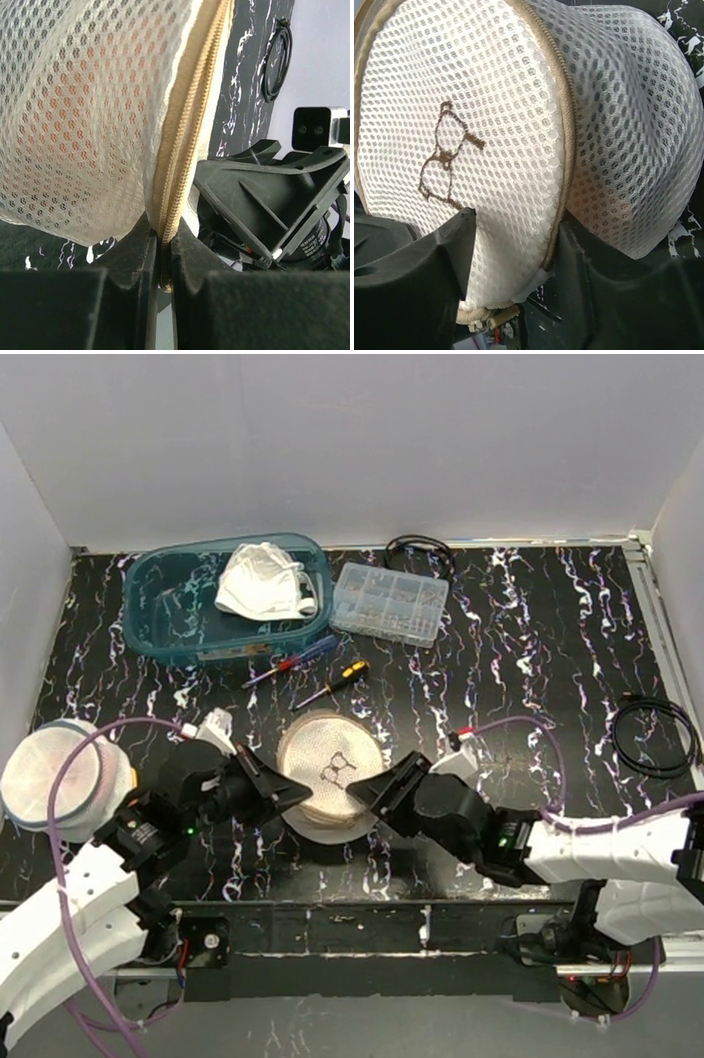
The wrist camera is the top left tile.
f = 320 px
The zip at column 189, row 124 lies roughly 6.7 centimeters from the fingertips.
